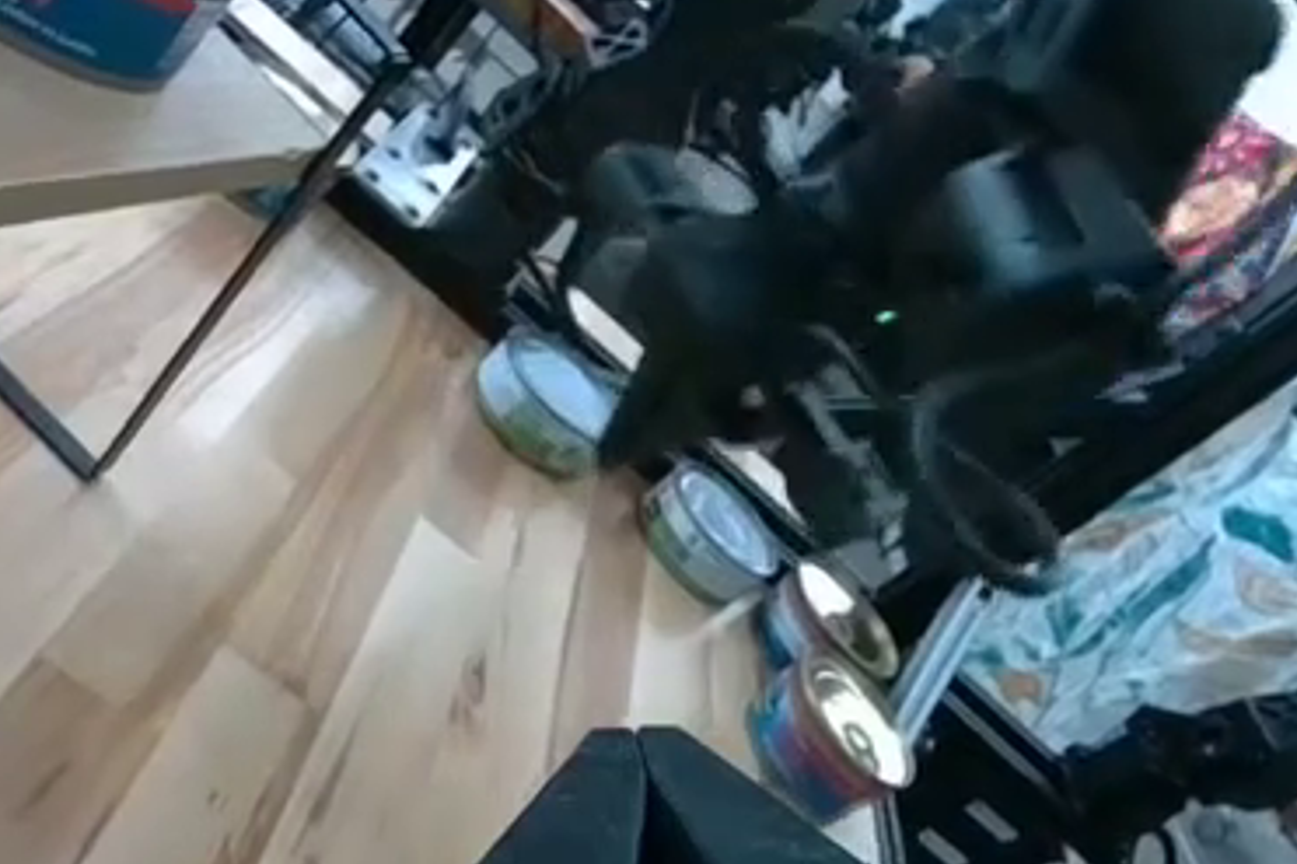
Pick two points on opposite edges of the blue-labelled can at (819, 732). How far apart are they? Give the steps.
Physical span: about 7.8 cm
Edges: (788, 670), (857, 807)
Apparent span = sqrt((857 - 788)^2 + (807 - 670)^2) = 153 px
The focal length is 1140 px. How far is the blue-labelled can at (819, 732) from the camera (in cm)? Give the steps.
Distance = focal length * physical span / apparent span = 1140 * 7.8 / 153 = 58.1 cm
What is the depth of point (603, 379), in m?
0.681
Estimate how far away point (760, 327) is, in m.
0.386
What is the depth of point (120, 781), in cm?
32.4
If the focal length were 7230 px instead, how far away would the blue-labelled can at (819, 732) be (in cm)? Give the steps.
Distance = focal length * physical span / apparent span = 7230 * 7.8 / 153 = 368.6 cm
